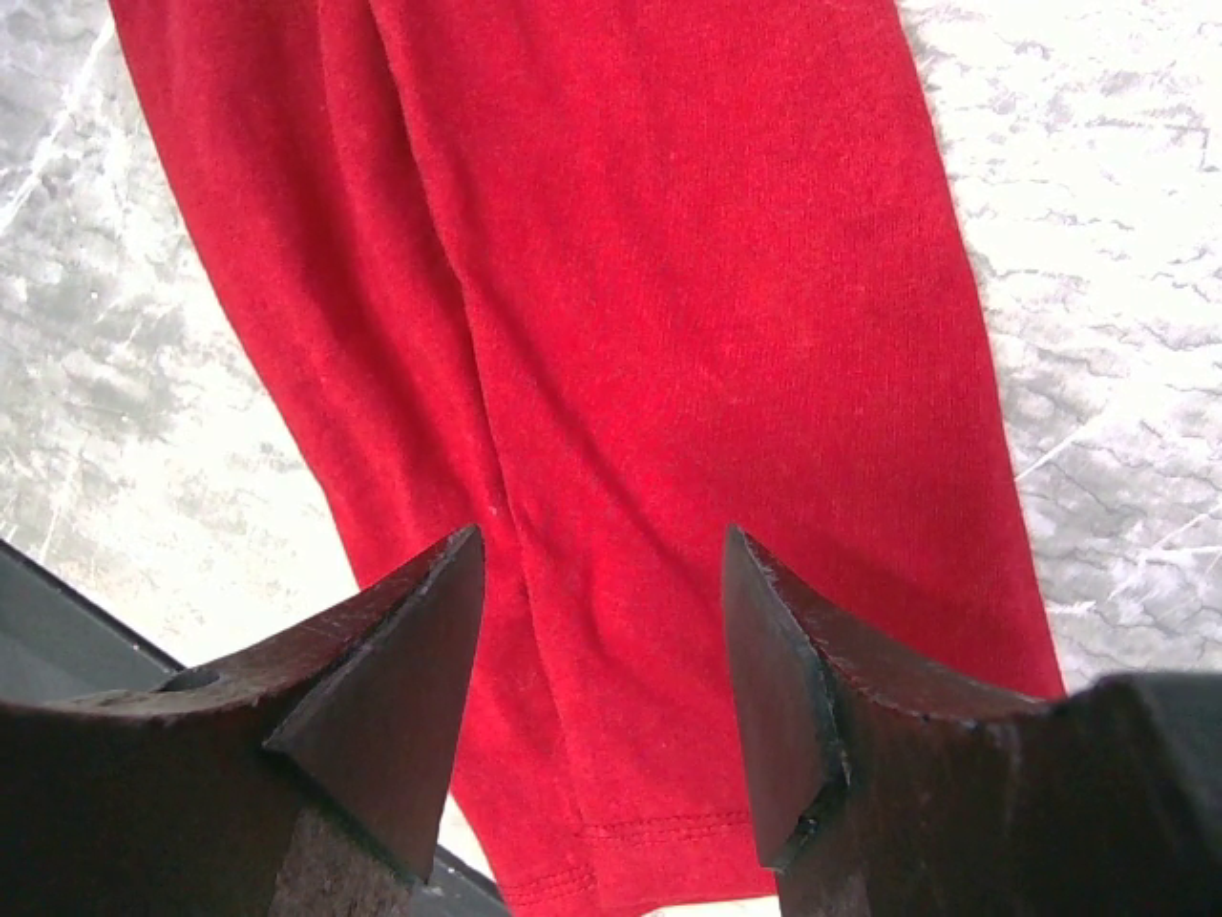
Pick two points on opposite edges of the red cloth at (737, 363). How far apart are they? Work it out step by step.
Physical size ≈ 19.3 cm
Opposite edges: (321, 479), (976, 297)
Size in the image = √((976 - 321)² + (479 - 297)²) = 680 px
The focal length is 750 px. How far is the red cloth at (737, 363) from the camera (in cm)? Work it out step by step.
Depth = focal length × physical size / size in the image = 750 × 19.3 / 680 = 21.3 cm
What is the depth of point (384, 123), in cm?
20.2
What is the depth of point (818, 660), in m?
0.082
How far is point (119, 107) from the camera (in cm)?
24.6
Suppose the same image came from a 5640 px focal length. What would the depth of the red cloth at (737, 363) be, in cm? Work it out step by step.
Depth = focal length × physical size / size in the image = 5640 × 19.3 / 680 = 160.1 cm
